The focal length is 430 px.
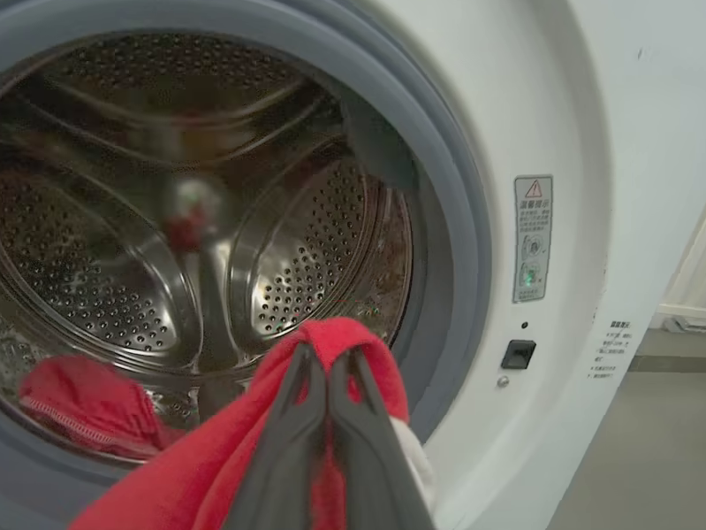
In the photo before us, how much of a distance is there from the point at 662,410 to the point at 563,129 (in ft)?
4.58

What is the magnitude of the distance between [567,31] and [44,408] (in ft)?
1.22

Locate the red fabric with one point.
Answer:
(156,519)

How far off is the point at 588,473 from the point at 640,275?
83.0 centimetres

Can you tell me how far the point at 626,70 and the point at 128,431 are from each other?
36.9 centimetres

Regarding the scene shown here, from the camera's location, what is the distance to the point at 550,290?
0.28 m

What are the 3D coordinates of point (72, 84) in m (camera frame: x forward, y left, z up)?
(0.398, 0.268, 0.172)

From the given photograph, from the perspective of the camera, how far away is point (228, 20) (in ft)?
0.54

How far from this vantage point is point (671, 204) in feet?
0.88

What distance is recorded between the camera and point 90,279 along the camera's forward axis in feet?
1.62

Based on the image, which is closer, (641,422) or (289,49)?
(289,49)

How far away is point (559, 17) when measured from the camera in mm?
198

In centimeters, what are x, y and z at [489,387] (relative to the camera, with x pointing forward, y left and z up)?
(29.5, -9.2, -8.4)

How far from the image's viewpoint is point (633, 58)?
8.62 inches

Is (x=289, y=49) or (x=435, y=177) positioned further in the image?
(x=435, y=177)

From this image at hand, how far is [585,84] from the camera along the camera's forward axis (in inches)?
8.60

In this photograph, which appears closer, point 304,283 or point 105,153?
point 105,153

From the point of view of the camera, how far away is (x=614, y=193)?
0.817ft
